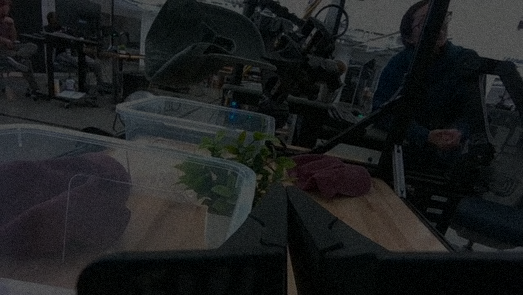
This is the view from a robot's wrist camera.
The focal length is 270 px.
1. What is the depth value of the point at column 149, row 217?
30.6 cm.
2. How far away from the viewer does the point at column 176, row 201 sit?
29.7 cm.
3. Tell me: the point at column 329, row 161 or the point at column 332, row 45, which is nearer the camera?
The point at column 332, row 45.
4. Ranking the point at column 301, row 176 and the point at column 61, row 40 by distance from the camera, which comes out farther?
The point at column 61, row 40.
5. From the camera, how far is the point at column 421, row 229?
55.8 cm.
